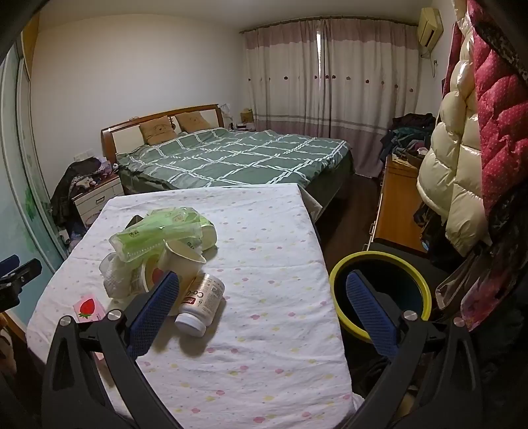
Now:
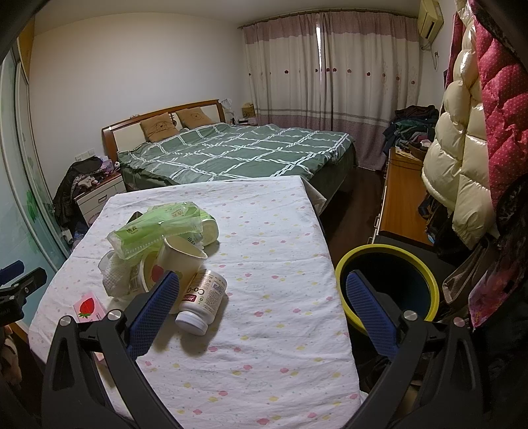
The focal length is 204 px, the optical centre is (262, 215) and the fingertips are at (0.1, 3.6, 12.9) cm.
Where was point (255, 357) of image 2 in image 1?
[251, 358]
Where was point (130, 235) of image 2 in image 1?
[132, 238]
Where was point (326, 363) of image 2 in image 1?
[319, 365]
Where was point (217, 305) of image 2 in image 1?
[216, 308]
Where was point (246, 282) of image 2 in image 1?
[243, 286]
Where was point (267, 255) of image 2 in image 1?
[263, 260]
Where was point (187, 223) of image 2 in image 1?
[187, 228]
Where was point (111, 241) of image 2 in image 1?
[112, 244]
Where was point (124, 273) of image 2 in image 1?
[126, 275]
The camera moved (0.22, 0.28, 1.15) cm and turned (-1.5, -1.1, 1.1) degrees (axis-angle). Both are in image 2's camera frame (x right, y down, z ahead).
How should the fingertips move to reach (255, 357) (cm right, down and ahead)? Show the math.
Match in image 1: (251, 358)
Lens distortion: too large to triangulate
Estimated depth ≈ 19.6 cm
Right of the camera ≈ -0.8 cm
Down from the camera ≈ 16.7 cm
Offset = (right, down, depth) - fingertips = (-0.8, 16.7, 19.6) - (0.1, 3.6, 12.9) = (-0.9, 13.1, 6.7) cm
Between the fingers? no
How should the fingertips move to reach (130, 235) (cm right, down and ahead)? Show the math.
Match in image 1: (132, 238)
Lens distortion: too large to triangulate
Estimated depth ≈ 22.3 cm
Right of the camera ≈ -17.1 cm
Down from the camera ≈ 2.5 cm
Offset = (right, down, depth) - fingertips = (-17.1, 2.5, 22.3) - (0.1, 3.6, 12.9) = (-17.2, -1.1, 9.4) cm
Between the fingers? no
